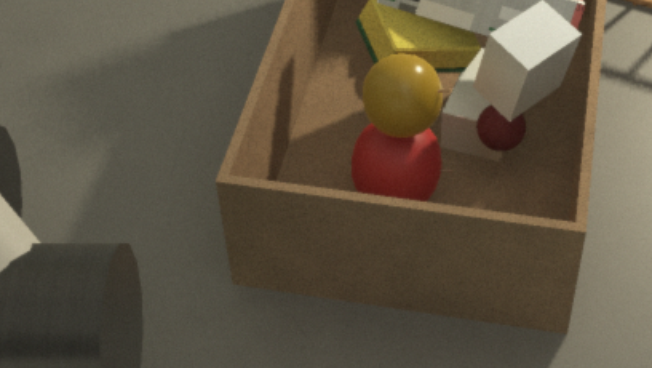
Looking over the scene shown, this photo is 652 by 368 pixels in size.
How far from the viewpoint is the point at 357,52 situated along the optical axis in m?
1.09

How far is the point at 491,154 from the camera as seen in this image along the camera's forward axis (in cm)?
98.4

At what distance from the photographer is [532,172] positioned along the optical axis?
0.98m

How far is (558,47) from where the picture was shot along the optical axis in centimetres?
87.4

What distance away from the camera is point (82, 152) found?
1.02m

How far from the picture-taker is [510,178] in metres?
0.97

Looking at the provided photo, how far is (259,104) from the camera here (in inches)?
35.16

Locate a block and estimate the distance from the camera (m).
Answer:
(526, 60), 0.865 m

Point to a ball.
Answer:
[499, 130]

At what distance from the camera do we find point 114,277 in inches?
24.69
